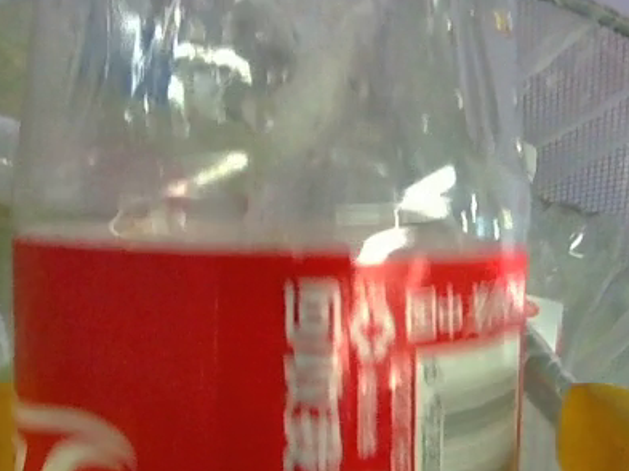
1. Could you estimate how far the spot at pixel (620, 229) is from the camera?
34.1 cm
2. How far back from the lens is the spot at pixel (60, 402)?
6.7 cm
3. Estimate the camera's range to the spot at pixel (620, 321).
34.8 cm
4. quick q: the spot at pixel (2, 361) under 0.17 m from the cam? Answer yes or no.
No
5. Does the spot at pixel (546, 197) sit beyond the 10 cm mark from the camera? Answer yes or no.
Yes
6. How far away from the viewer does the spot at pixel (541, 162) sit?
34.3 cm
